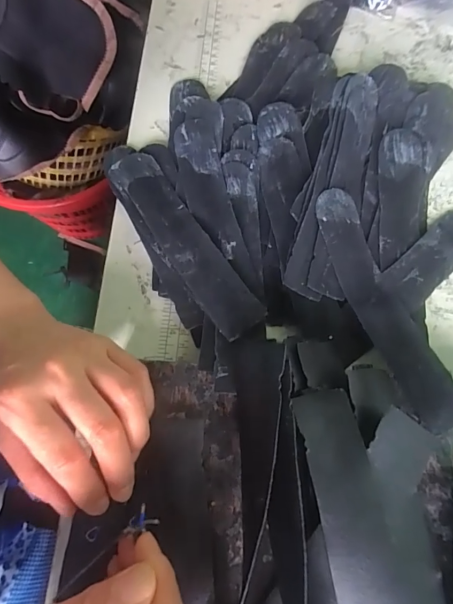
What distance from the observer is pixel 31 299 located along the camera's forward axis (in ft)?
0.915

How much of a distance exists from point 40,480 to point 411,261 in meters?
0.292

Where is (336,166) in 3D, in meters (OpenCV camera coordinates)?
(0.088, -0.109, 0.295)

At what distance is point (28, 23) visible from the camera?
0.564 m

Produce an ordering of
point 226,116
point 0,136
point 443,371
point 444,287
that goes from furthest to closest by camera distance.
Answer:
point 0,136 > point 226,116 > point 444,287 > point 443,371

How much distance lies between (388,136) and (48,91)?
62.3 centimetres

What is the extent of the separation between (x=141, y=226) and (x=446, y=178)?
261mm

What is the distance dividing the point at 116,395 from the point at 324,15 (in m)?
0.394

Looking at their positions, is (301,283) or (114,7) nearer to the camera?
(301,283)

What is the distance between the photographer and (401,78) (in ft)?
1.066

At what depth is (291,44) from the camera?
0.349m

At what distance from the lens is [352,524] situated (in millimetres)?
209

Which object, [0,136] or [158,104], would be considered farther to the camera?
[0,136]

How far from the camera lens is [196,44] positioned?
1.218 ft

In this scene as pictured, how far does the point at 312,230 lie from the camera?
282 mm

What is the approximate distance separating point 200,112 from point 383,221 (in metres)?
0.187

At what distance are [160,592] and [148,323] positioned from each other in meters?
0.167

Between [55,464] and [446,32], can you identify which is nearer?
[55,464]

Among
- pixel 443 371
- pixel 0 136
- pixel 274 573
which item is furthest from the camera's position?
pixel 0 136

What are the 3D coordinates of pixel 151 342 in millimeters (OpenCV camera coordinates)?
(-57, 30, 293)

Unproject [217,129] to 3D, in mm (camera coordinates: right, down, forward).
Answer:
(-7, -152, 324)

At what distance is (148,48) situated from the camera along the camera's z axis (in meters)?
0.373

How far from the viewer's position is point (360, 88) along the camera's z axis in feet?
1.016
